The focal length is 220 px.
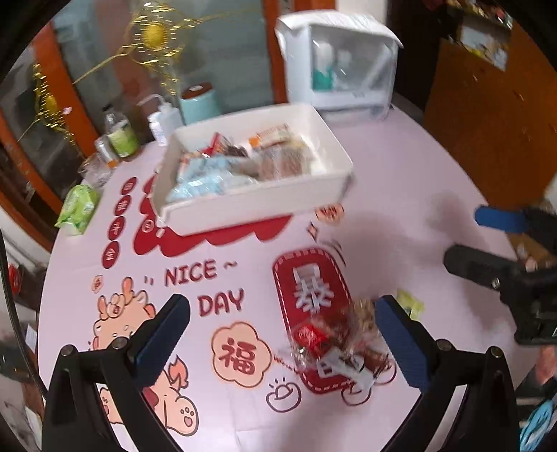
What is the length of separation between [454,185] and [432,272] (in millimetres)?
256

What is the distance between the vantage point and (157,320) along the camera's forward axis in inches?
3.10

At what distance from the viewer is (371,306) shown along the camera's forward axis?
0.804ft

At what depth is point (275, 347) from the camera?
25.2 centimetres

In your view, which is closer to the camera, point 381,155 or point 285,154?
point 285,154

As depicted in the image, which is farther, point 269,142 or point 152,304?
point 269,142

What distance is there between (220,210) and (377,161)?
1.134 ft

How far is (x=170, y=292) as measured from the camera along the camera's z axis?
30.3 centimetres

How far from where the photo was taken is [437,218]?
1.120ft

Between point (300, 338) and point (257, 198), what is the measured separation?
197 millimetres

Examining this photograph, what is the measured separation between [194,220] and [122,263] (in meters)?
0.185

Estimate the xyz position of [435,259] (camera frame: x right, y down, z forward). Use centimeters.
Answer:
(26.0, 5.3, 29.6)

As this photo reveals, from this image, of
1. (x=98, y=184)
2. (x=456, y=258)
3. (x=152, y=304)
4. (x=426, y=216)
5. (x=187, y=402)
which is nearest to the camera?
(x=456, y=258)

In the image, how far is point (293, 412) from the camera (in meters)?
0.199

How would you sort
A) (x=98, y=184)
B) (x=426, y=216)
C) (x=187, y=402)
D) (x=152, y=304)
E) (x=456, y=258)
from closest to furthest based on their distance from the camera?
1. (x=456, y=258)
2. (x=187, y=402)
3. (x=152, y=304)
4. (x=426, y=216)
5. (x=98, y=184)

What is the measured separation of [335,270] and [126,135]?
2.060 feet

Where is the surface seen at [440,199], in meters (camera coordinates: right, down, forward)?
(0.337, -0.059, 0.366)

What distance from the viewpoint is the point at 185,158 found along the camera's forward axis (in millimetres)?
413

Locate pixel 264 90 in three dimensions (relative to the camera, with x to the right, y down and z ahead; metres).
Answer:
(-0.044, -0.418, 0.586)

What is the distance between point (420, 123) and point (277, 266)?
2537 mm

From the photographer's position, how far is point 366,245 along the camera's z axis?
1.066ft

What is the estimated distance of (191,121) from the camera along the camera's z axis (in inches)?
19.59

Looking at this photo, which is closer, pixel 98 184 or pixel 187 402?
pixel 187 402
